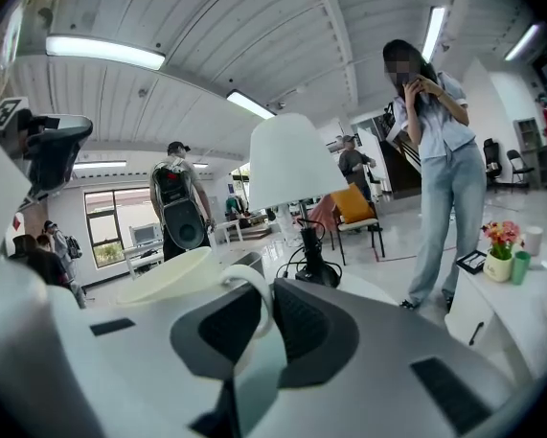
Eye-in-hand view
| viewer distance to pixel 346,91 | 2.29 metres |
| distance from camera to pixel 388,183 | 4.36 metres |
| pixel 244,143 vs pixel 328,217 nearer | pixel 328,217 |
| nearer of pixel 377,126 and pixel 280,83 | pixel 280,83 |
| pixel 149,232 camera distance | 1.65 metres |
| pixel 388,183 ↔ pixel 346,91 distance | 3.63 metres |
